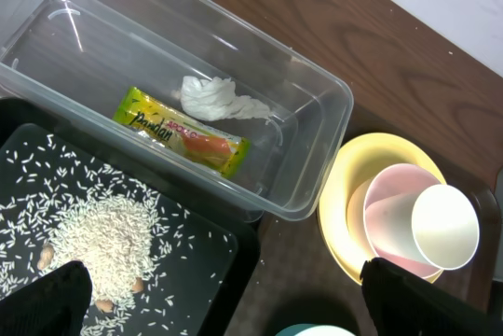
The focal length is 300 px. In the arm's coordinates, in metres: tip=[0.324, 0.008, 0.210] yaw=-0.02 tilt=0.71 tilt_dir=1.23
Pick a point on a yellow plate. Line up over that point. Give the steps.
Yellow plate: pixel (373, 150)
Going straight down, the gripper lands at: (166, 246)
Offset right in the picture ≈ 0.243 m
Offset up in the picture ≈ 0.113 m
Picture right, in the arm's axes = (cos(yaw), sin(yaw)) = (cos(-0.02), sin(-0.02)) = (1.000, -0.020)
Picture up, in the arm's axes = (-sin(yaw), cos(yaw)) = (0.020, 1.000)
Move = offset right · picture right + offset up · picture up = 0.243 · (1.000, -0.020) + 0.113 · (0.020, 1.000) = (0.245, 0.108) m
Target = tip + move = (0.324, 0.008) + (0.245, 0.108) = (0.569, 0.116) m
Distance to move = √(0.245² + 0.108²) = 0.268 m
Lined up before moving (within 0.02 m)? 0.268 ≥ 0.02, so no
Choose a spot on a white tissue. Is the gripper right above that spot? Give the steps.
White tissue: pixel (210, 102)
Going straight down, the gripper lands at: (166, 246)
Offset right in the picture ≈ 0.034 m
Offset up in the picture ≈ 0.142 m
Picture right, in the arm's axes = (cos(yaw), sin(yaw)) = (cos(-0.02), sin(-0.02)) = (1.000, -0.020)
Picture up, in the arm's axes = (-sin(yaw), cos(yaw)) = (0.020, 1.000)
Move = offset right · picture right + offset up · picture up = 0.034 · (1.000, -0.020) + 0.142 · (0.020, 1.000) = (0.037, 0.141) m
Target = tip + move = (0.324, 0.008) + (0.037, 0.141) = (0.361, 0.149) m
Distance to move = √(0.037² + 0.141²) = 0.146 m
Lined up (within 0.02 m)? 0.146 ≥ 0.02, so no
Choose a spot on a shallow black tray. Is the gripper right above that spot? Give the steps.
Shallow black tray: pixel (7, 113)
Going straight down, the gripper lands at: (166, 246)
Offset right in the picture ≈ -0.149 m
Offset up in the picture ≈ 0.118 m
Picture right, in the arm's axes = (cos(yaw), sin(yaw)) = (cos(-0.02), sin(-0.02)) = (1.000, -0.020)
Picture up, in the arm's axes = (-sin(yaw), cos(yaw)) = (0.020, 1.000)
Move = offset right · picture right + offset up · picture up = -0.149 · (1.000, -0.020) + 0.118 · (0.020, 1.000) = (-0.147, 0.121) m
Target = tip + move = (0.324, 0.008) + (-0.147, 0.121) = (0.177, 0.129) m
Distance to move = √((-0.147)² + 0.121²) = 0.190 m
Lined up (within 0.02 m)? 0.190 ≥ 0.02, so no
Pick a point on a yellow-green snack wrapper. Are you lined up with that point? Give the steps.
Yellow-green snack wrapper: pixel (214, 148)
Going straight down, the gripper lands at: (166, 246)
Offset right in the picture ≈ 0.043 m
Offset up in the picture ≈ 0.098 m
Picture right, in the arm's axes = (cos(yaw), sin(yaw)) = (cos(-0.02), sin(-0.02)) = (1.000, -0.020)
Picture up, in the arm's axes = (-sin(yaw), cos(yaw)) = (0.020, 1.000)
Move = offset right · picture right + offset up · picture up = 0.043 · (1.000, -0.020) + 0.098 · (0.020, 1.000) = (0.045, 0.097) m
Target = tip + move = (0.324, 0.008) + (0.045, 0.097) = (0.369, 0.105) m
Distance to move = √(0.045² + 0.097²) = 0.107 m
Lined up (within 0.02 m)? 0.107 ≥ 0.02, so no
